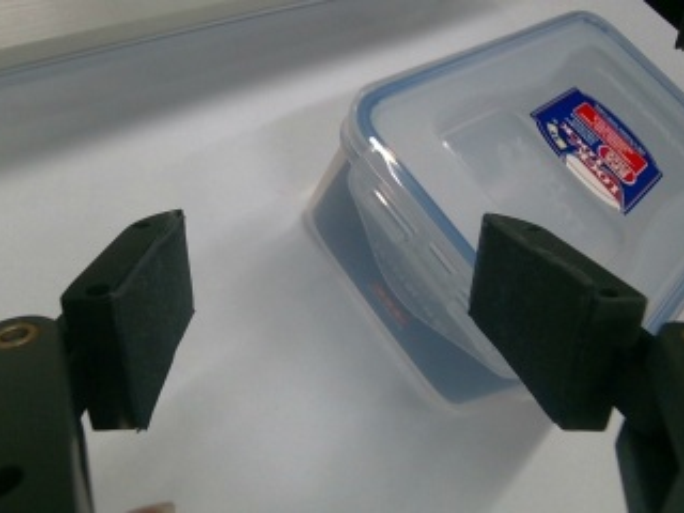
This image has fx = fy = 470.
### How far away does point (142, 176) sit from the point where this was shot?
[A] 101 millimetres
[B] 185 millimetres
[B] 185 millimetres

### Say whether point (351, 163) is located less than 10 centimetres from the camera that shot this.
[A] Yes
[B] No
[B] No

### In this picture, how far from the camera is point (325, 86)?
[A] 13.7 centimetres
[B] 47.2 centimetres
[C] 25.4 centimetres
[C] 25.4 centimetres

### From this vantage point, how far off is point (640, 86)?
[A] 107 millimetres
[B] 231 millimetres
[B] 231 millimetres

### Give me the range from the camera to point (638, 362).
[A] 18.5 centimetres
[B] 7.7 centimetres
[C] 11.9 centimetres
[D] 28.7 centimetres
[B] 7.7 centimetres

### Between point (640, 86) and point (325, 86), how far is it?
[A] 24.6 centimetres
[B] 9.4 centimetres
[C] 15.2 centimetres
[C] 15.2 centimetres

